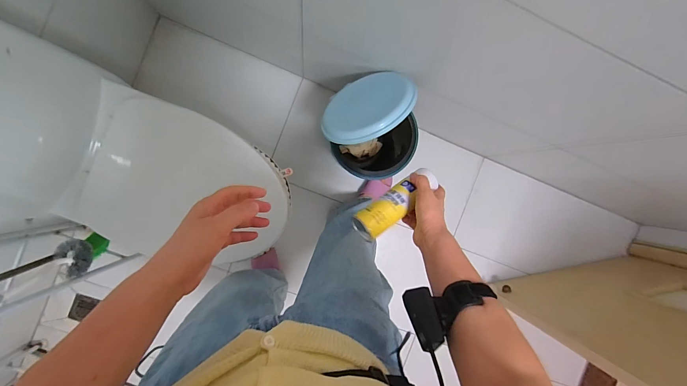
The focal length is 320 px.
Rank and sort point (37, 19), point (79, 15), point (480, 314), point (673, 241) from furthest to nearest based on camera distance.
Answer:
point (673, 241) → point (79, 15) → point (37, 19) → point (480, 314)

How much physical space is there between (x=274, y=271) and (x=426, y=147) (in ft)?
2.688

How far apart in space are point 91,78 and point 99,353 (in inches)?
28.64

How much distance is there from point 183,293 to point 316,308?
0.173 metres

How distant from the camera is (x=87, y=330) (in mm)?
259

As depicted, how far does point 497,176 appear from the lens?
4.251ft

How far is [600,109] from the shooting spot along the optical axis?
1.046 m

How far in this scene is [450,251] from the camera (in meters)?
0.432

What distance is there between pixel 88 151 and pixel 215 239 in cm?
67.9

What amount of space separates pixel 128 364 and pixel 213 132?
0.573 metres

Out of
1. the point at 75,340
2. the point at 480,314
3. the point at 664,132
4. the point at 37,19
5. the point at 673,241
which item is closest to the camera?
the point at 75,340

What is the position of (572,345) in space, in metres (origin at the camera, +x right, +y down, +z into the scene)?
(0.616, 0.412, 0.851)

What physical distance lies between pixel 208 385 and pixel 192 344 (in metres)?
0.115

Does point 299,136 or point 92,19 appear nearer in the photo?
point 92,19

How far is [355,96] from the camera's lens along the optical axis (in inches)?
32.40

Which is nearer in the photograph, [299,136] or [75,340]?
[75,340]

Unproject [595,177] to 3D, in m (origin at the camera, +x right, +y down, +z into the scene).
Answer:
(0.981, -0.061, 1.227)

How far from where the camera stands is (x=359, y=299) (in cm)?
50.3

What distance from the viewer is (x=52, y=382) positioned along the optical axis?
241 millimetres

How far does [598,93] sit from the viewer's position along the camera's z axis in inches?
40.16

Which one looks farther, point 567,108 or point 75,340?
point 567,108

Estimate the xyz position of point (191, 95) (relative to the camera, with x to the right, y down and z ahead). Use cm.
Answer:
(-55.7, -35.6, 115.2)

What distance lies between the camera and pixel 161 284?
0.285 meters
